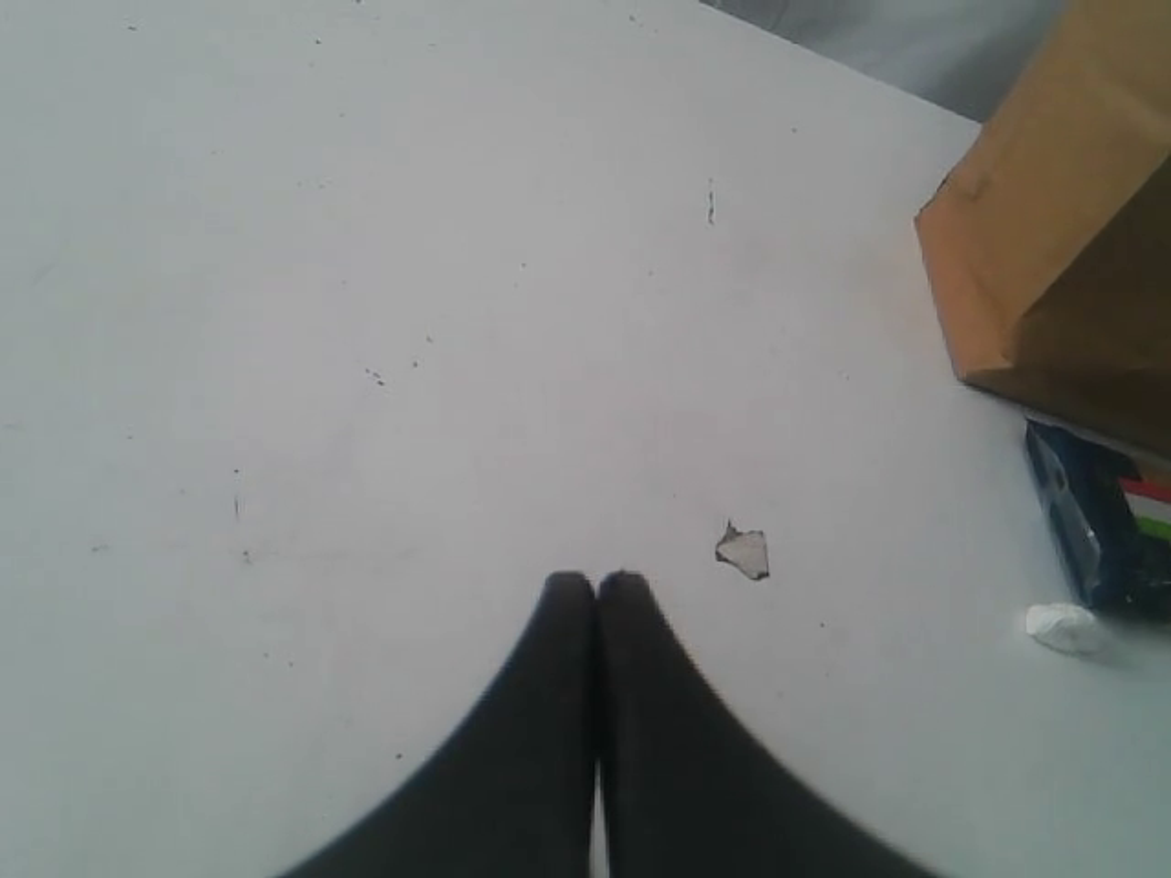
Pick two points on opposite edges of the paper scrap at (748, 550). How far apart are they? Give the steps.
Actual size ≈ 1.7 cm
Opposite edges: (722, 536), (767, 561)
Size in pixels = √((767 − 722)² + (561 − 536)²) = 51 px
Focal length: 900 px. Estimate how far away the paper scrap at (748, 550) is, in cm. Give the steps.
Distance = focal length × actual size ÷ size in pixels = 900 × 1.7 ÷ 51 = 30.0 cm
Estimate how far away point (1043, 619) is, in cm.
33.0
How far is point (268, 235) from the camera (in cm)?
33.1
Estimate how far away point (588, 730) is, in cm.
8.6
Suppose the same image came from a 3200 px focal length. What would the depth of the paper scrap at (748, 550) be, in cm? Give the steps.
Distance = focal length × actual size ÷ size in pixels = 3200 × 1.7 ÷ 51 = 106.7 cm
